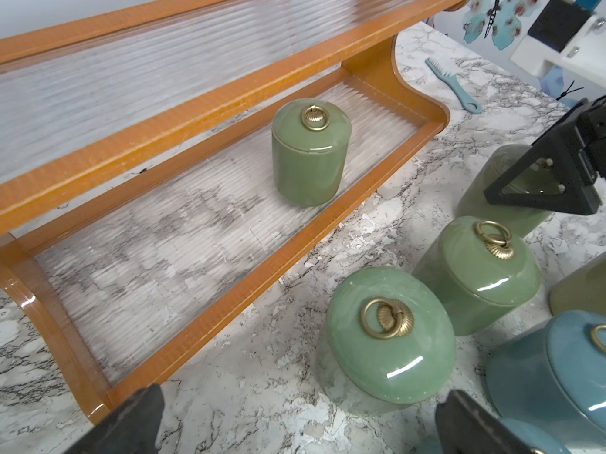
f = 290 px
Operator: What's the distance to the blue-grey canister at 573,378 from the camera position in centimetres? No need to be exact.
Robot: 18 centimetres
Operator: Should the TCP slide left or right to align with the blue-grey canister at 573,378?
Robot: right
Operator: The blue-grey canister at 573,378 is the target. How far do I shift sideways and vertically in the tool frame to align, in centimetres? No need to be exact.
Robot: 17 centimetres right, 7 centimetres down
